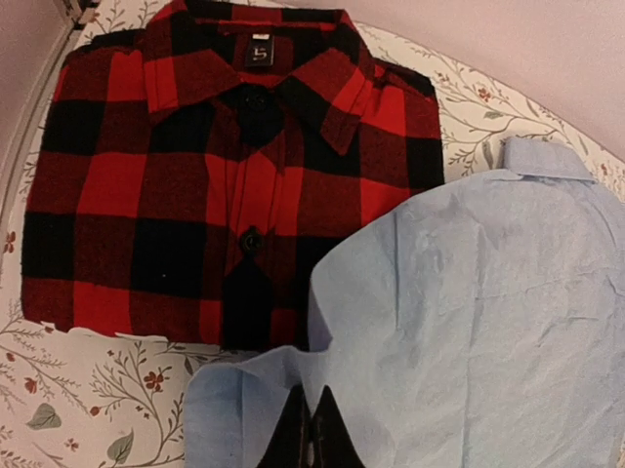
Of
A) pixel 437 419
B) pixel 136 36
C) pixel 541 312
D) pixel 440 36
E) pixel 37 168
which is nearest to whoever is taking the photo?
pixel 37 168

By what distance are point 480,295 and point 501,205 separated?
0.076 metres

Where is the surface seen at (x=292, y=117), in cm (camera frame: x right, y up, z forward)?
(-1.0, 6.4, 18.3)

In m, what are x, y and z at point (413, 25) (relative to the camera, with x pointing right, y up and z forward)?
(0.096, 0.188, 0.257)

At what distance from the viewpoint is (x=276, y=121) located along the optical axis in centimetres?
18.1

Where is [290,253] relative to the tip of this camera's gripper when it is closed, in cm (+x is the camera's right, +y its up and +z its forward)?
(-1.0, 3.9, 7.6)

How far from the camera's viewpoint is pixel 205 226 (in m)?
0.160

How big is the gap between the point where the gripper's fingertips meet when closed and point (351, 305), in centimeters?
8.0

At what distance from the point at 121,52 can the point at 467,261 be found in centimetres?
27.0

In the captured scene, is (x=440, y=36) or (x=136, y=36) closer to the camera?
(x=136, y=36)

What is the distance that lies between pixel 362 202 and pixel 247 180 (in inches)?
2.62

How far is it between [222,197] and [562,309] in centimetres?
31.5

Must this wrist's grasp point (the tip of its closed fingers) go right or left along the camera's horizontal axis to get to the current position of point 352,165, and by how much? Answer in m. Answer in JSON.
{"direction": "right", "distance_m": 0.025}

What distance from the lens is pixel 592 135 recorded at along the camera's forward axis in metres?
0.332

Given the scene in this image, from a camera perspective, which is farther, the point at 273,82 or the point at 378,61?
the point at 378,61

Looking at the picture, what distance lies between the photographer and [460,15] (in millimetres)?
230

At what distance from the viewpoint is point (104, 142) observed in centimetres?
16.2

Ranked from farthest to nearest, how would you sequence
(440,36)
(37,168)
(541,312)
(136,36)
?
(440,36)
(541,312)
(136,36)
(37,168)

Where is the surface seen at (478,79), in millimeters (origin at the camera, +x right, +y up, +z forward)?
(167, 148, 278)

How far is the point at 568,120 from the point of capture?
0.323 meters

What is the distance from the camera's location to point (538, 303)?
0.241 metres

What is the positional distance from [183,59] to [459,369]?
28.3cm

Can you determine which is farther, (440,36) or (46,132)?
(440,36)

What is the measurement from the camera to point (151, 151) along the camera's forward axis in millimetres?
165

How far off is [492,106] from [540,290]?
0.178 metres

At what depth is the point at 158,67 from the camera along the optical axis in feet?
0.551

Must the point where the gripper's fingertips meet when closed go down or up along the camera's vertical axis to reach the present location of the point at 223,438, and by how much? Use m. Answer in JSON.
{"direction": "down", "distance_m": 0.076}
